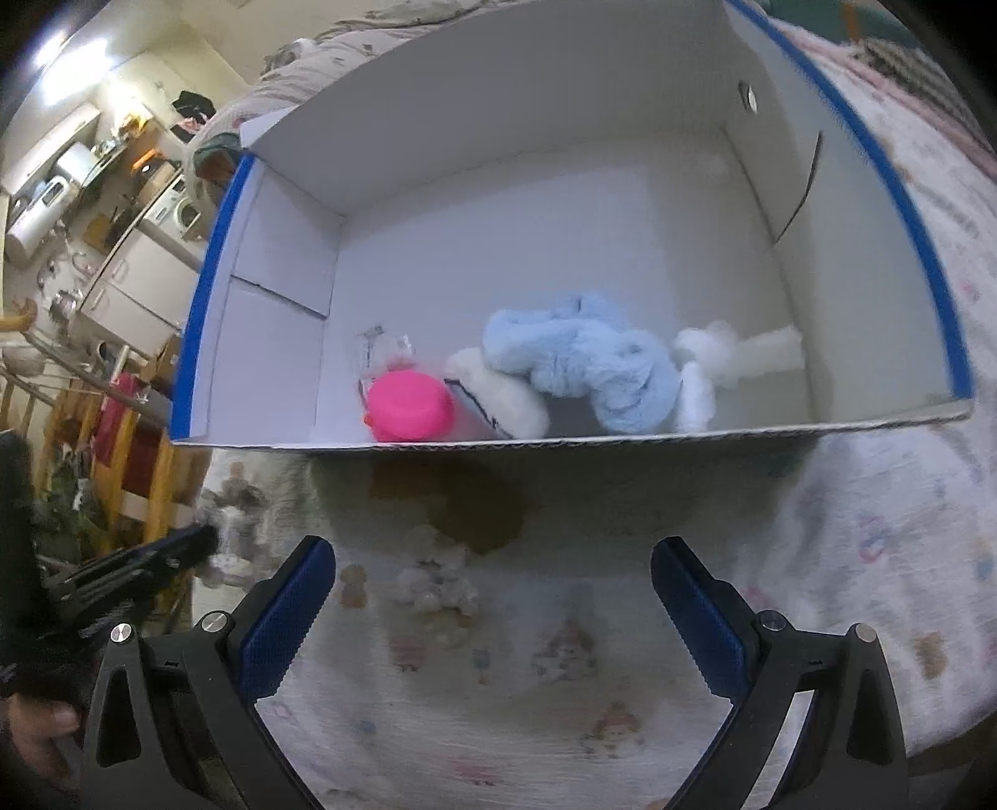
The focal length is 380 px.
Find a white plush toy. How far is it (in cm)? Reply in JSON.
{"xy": [503, 400], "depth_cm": 16.4}
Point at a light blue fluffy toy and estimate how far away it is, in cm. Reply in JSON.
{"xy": [579, 347], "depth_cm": 14.5}
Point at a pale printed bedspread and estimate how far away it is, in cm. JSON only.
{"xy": [572, 698], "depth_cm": 14.3}
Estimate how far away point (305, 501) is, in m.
0.246
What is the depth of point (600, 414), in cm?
14.8
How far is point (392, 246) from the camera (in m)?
0.263
